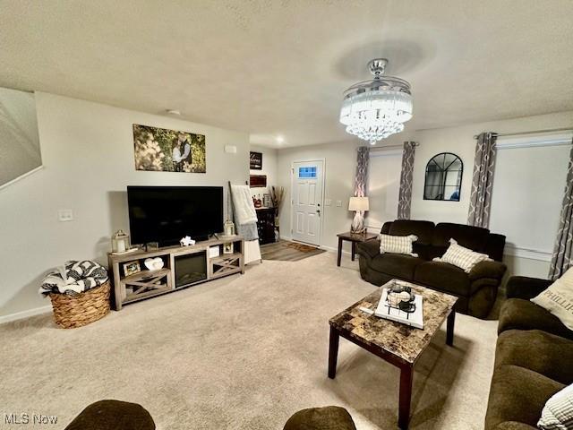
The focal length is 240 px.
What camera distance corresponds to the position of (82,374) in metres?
1.82

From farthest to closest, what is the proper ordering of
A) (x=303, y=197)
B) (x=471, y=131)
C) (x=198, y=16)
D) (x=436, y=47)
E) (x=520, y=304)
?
(x=303, y=197) > (x=471, y=131) > (x=520, y=304) > (x=436, y=47) > (x=198, y=16)

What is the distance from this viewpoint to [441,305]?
2.08 meters

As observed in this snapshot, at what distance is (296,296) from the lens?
125 inches

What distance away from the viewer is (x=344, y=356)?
2072mm

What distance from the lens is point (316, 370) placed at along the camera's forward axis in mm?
1903

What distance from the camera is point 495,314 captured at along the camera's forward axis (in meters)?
2.77

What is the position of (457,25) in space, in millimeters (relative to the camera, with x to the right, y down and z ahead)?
(1011, -1122, 1414)

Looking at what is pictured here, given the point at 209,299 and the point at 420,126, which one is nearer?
the point at 209,299

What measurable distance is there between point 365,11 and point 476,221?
3405 mm

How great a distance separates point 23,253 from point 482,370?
4518mm

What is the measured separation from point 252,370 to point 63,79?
10.1 feet

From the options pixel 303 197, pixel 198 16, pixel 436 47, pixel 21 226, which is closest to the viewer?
pixel 198 16

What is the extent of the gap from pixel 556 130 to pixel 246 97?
3794mm

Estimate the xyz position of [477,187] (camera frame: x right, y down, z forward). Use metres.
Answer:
(2.75, -0.39, 3.44)

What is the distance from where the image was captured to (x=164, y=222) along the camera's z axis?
3219 mm

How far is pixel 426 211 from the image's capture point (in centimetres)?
405

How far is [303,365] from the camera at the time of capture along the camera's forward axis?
196cm

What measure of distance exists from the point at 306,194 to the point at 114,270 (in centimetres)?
418

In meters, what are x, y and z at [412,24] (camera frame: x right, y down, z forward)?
(0.75, -1.13, 1.42)

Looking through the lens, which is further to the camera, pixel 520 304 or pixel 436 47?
pixel 520 304

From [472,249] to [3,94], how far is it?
5.90 meters

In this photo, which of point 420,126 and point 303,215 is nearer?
point 420,126
